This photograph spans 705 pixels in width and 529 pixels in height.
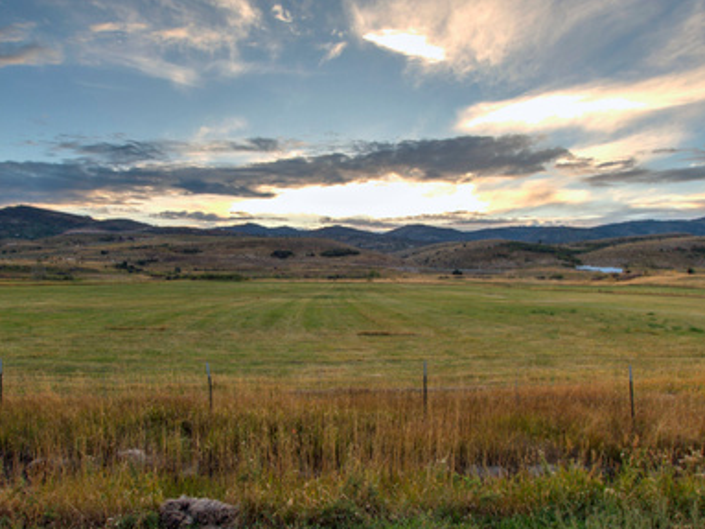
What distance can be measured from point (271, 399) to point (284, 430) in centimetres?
244

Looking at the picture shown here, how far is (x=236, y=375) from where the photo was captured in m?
21.6

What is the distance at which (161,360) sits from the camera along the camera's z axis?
25.4m

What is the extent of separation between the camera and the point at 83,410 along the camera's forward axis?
12.2 meters

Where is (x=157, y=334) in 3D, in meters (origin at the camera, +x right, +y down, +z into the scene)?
(-13.02, 4.70, 35.39)

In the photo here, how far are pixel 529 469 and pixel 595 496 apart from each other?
2317 millimetres

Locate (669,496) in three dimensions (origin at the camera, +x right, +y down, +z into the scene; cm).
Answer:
(439, 324, 771)

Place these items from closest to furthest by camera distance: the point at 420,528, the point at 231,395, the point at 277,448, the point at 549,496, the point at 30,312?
the point at 420,528 < the point at 549,496 < the point at 277,448 < the point at 231,395 < the point at 30,312

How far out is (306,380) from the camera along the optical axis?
1985 cm

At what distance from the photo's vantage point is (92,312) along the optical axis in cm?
5017

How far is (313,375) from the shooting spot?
21.7 metres

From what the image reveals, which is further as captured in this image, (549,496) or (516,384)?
(516,384)

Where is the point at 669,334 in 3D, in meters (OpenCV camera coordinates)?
(21.29, 4.78, 37.32)

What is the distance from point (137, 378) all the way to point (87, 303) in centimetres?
4789

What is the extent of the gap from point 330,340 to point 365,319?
13.4 m

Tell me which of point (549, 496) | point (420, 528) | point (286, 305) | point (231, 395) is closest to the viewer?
point (420, 528)

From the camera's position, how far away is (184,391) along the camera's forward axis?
1553cm

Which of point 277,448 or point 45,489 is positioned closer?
point 45,489

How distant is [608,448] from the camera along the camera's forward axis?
11.1 metres

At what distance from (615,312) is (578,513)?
5024 cm

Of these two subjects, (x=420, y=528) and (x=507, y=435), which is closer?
(x=420, y=528)

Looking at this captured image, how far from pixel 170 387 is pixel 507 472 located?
421 inches

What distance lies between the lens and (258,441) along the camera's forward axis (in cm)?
1079
